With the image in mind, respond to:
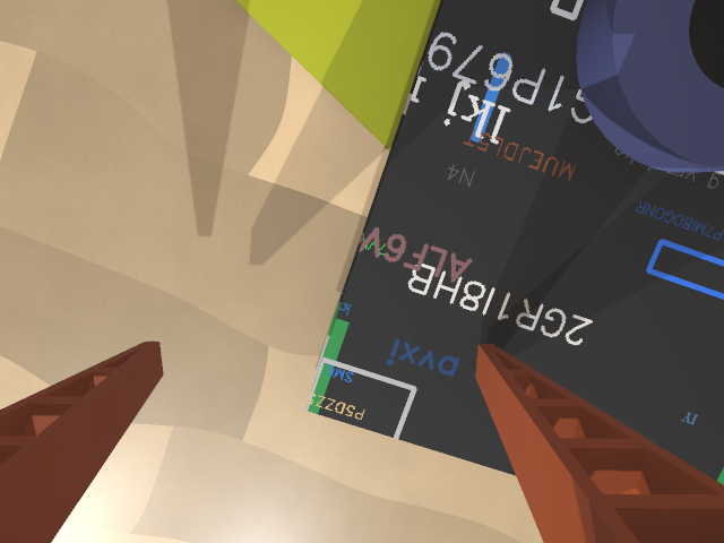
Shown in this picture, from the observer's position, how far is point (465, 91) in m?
0.13

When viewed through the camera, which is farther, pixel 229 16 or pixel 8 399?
pixel 8 399

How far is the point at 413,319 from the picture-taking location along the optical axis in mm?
145

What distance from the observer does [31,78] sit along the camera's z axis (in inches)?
6.21

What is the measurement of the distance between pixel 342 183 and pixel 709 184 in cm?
11.2

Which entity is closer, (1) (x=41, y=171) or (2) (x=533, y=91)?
(2) (x=533, y=91)

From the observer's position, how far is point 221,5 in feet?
0.51

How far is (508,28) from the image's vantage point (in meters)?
0.13

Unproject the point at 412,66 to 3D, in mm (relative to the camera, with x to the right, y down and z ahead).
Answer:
(16, -67, 156)

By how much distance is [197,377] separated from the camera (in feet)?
0.57

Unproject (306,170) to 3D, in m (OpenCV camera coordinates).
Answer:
(-0.019, -0.035, 0.164)

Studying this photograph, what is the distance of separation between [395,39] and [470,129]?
0.04m

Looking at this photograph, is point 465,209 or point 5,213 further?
point 5,213

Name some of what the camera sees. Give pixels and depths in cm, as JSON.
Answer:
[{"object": "book", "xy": [529, 250], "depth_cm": 14.2}]

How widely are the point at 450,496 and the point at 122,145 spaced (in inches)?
6.90

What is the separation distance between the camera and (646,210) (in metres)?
0.14

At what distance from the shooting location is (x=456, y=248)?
141 mm

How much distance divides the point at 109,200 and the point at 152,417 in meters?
0.08
